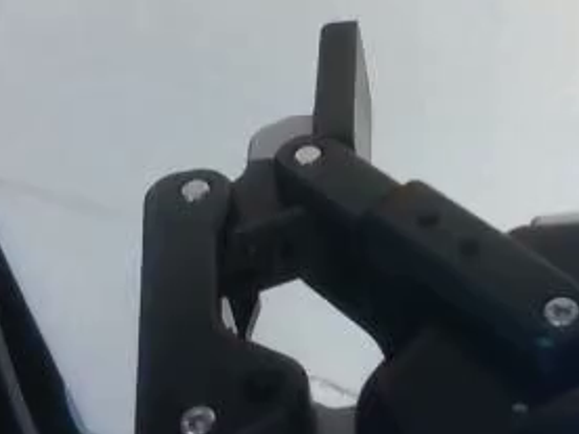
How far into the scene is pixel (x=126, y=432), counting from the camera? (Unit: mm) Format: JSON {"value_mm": 934}
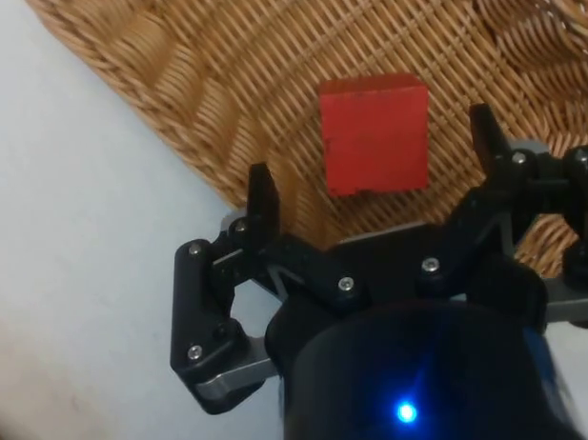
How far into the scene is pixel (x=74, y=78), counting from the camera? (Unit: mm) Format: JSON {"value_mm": 323}
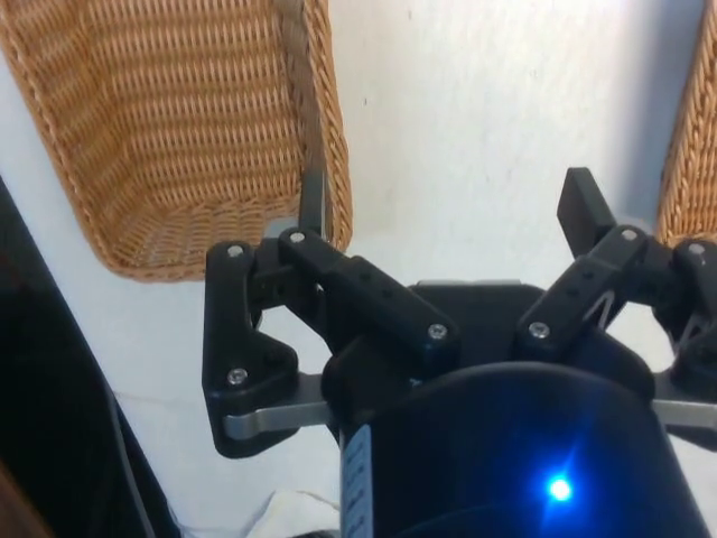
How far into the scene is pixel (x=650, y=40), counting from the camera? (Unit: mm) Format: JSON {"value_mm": 490}
